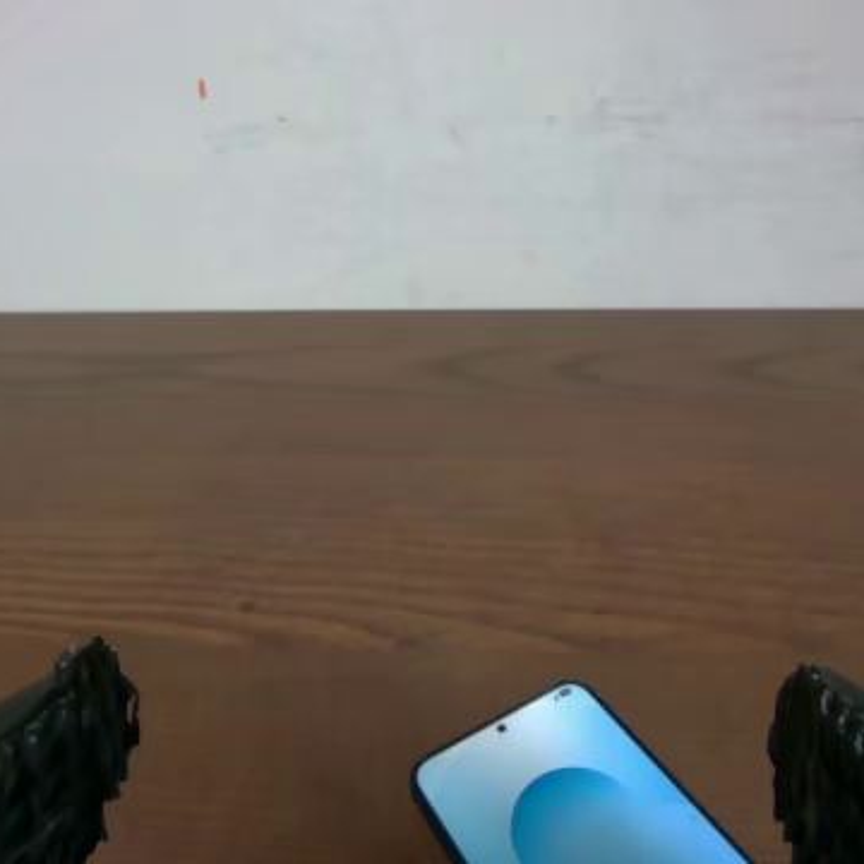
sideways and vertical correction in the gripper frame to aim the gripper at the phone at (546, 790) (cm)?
right: 3.1; down: 14.4
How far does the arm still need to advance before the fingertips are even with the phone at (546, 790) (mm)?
105
